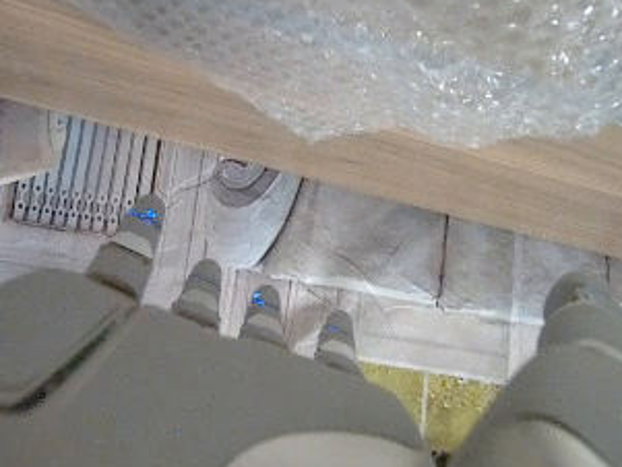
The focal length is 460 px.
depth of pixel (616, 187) 31.5 cm
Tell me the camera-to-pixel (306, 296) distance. 47.2 cm
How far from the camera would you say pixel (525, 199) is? 37.8 cm
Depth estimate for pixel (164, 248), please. 44.9 cm
